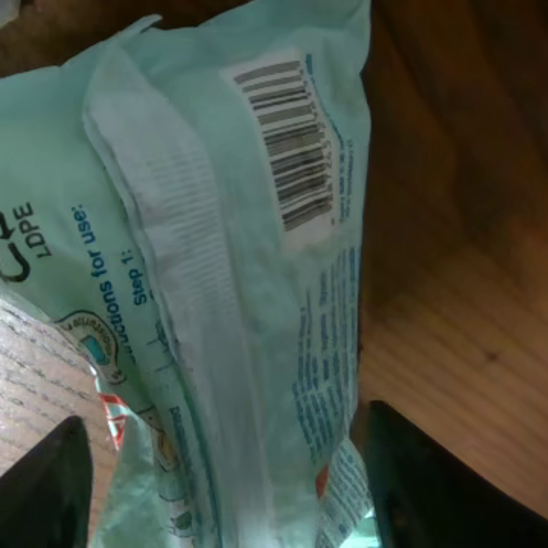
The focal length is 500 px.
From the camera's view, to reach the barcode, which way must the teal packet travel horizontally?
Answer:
Right.
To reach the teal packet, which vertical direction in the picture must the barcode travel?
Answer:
Down.
